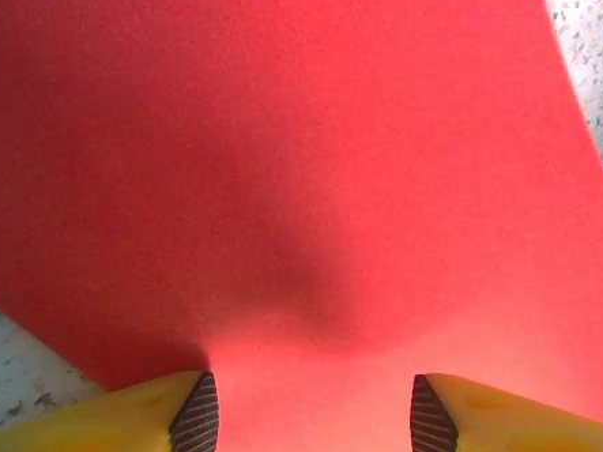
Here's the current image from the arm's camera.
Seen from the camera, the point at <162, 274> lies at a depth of 8.0 cm.
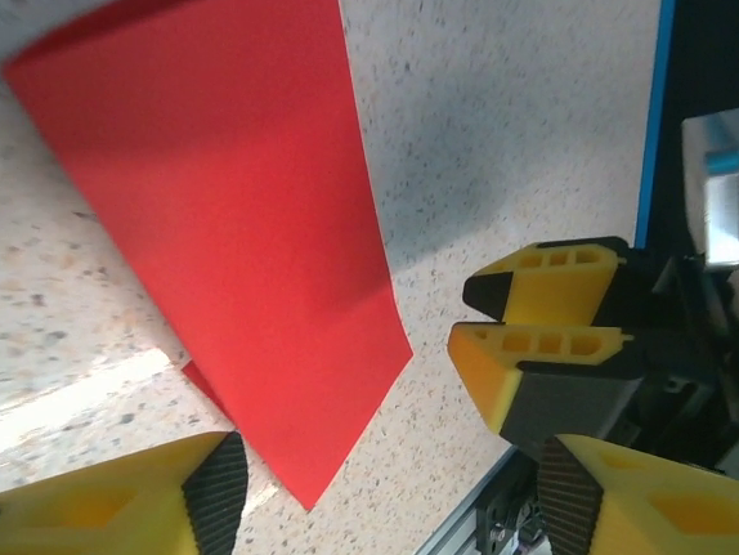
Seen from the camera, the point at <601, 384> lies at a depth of 15.4 cm.
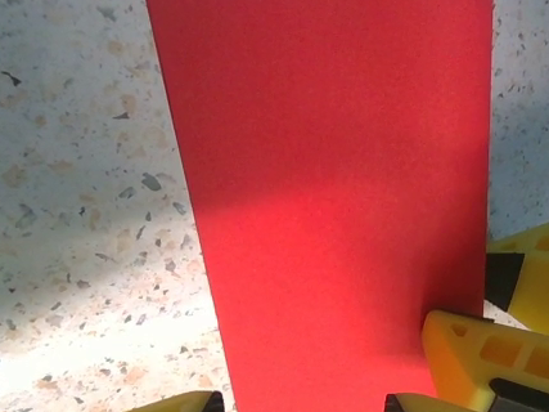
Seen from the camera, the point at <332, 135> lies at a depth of 13.7 cm.
